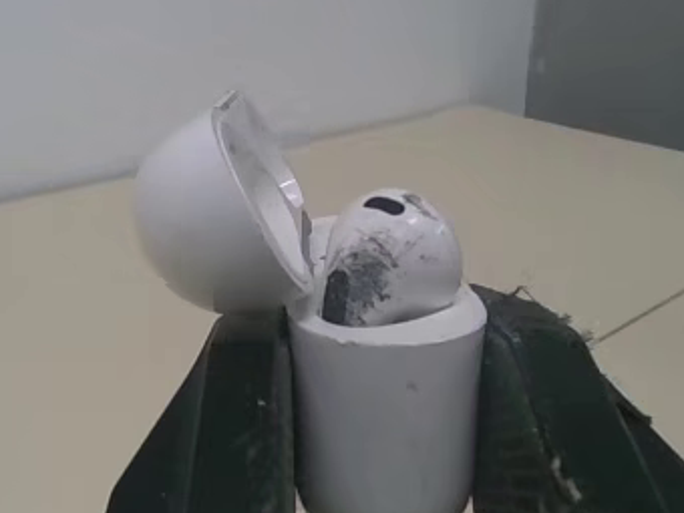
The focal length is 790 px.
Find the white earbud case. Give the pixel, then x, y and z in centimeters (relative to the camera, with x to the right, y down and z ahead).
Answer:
[385, 411], at (0.4, 1.5, 7.6)

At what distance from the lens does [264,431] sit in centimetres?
6.6

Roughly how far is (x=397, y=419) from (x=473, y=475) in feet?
0.04

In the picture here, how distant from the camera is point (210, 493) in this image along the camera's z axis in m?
0.06

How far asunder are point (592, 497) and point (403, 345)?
0.069 ft

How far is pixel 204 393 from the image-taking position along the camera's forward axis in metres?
0.07

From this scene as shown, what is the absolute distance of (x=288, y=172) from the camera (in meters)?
0.09

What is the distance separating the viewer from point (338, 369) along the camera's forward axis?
0.08 meters

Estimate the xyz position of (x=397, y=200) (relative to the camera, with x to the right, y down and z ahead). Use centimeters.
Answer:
(0.6, -0.6, 8.2)

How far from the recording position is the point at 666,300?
1.413ft

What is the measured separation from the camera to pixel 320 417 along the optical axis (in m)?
0.08

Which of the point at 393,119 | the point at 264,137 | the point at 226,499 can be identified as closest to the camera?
the point at 226,499

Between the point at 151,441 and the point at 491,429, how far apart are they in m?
0.03

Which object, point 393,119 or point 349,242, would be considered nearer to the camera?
point 349,242

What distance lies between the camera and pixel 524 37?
35.94 inches

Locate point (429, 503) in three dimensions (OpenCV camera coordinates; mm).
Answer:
(9, 25, 80)

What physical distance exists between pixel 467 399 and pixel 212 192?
1.27 inches

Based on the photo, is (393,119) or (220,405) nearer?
(220,405)
